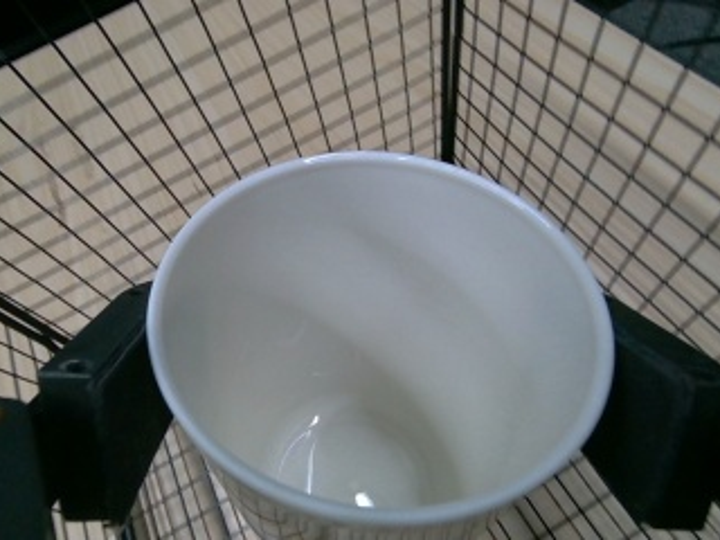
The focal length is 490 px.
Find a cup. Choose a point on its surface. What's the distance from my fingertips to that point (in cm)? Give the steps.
Where the fingertips would meet: pixel (350, 298), depth: about 11.2 cm
Cup: pixel (381, 343), depth: about 11.9 cm
Forward = object depth - fingertip depth = 11.9 - 11.2 = 0.7 cm
Right of the fingertips: about 0.8 cm
Down from the fingertips: about 1.1 cm
Straight-line distance = sqrt(forward^2 + right^2 + down^2) = sqrt(0.7^2 + 0.8^2 + 1.1^2) = 1.5 cm
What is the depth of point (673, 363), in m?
0.06
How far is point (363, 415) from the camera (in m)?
0.14
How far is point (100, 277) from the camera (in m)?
0.27
